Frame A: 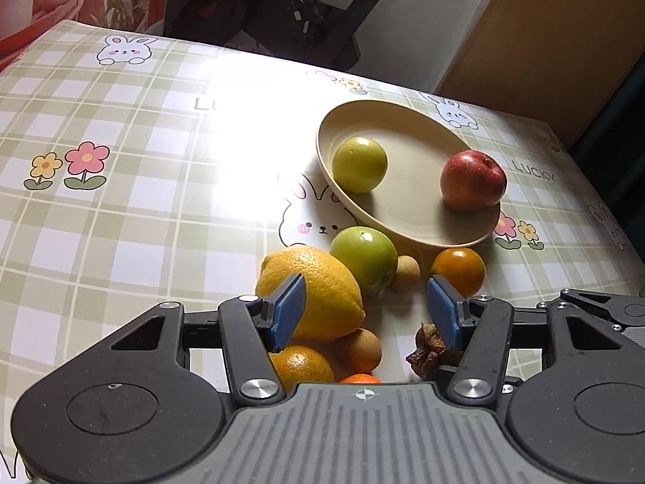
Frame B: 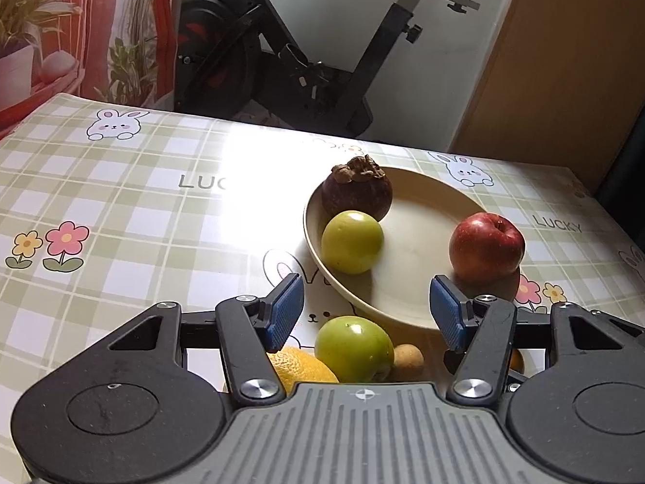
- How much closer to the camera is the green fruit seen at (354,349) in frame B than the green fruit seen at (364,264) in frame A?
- 4.4cm
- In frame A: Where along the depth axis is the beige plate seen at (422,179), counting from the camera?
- around 36.8cm
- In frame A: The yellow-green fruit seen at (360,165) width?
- around 4.6cm
